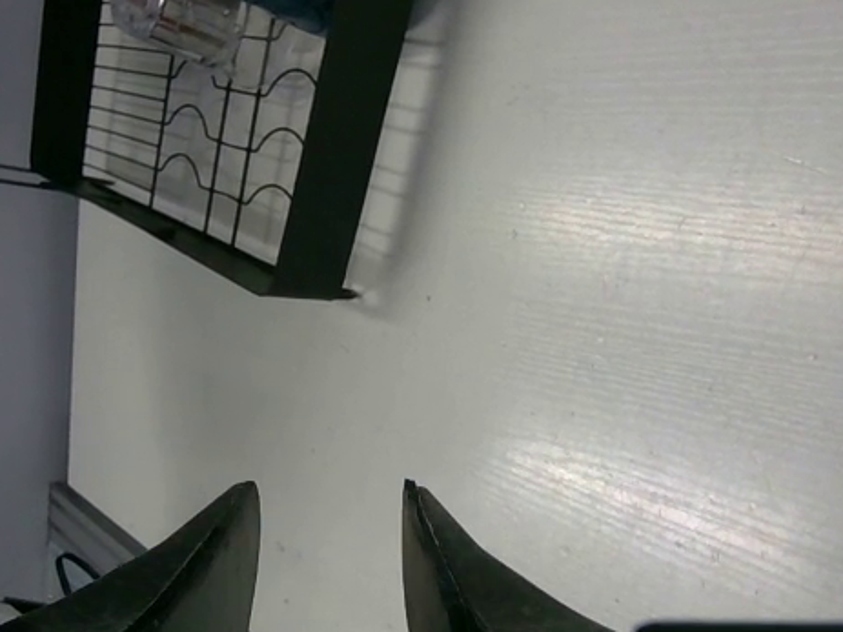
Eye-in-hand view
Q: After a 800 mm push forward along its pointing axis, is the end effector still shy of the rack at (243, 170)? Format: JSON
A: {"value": false}
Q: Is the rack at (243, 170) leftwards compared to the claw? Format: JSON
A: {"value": true}
